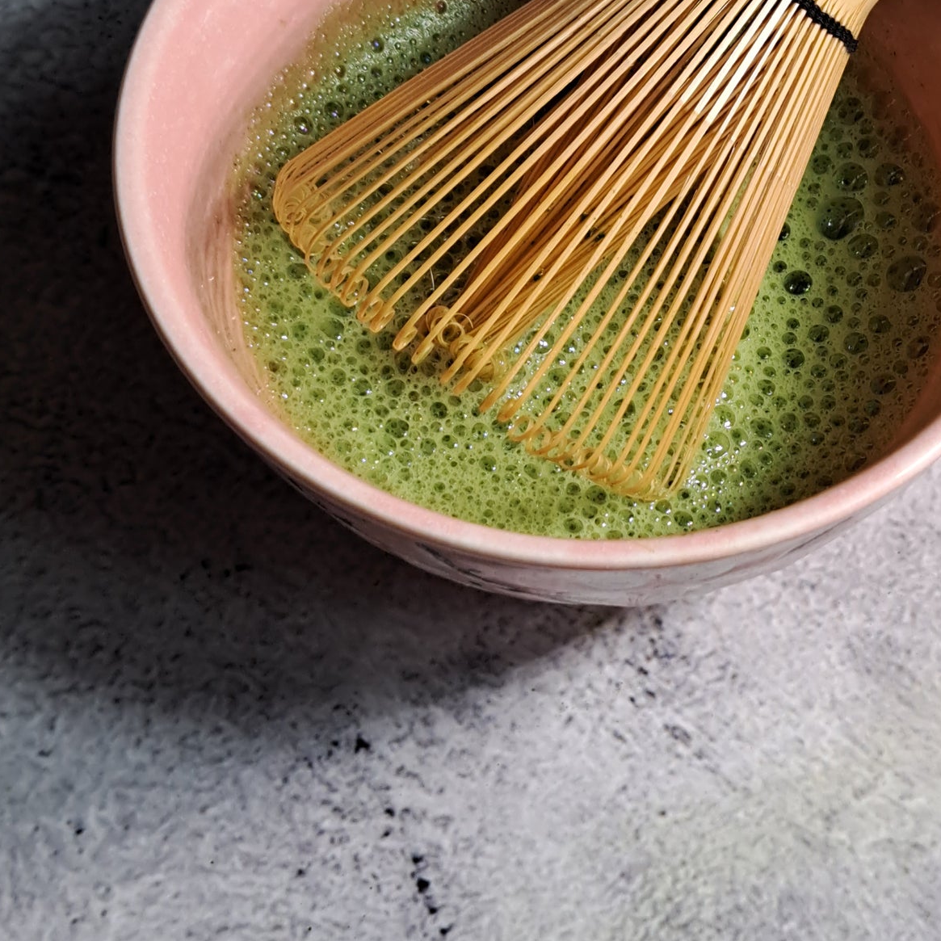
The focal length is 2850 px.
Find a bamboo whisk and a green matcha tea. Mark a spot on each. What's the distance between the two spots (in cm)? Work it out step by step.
Bamboo whisk: at (666, 90), depth ≈ 33.8 cm
Green matcha tea: at (783, 359), depth ≈ 36.0 cm
Difference in the image plane ≈ 3.6 cm
Depth difference = 36.0 - 33.8 = 2.2 cm
Straight-line distance = √(difference in the image plane² + depth difference²) = √(3.6² + 2.2²) = 4.2 cm
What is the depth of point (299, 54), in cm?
37.0
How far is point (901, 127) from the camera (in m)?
0.374
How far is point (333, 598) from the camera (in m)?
0.377
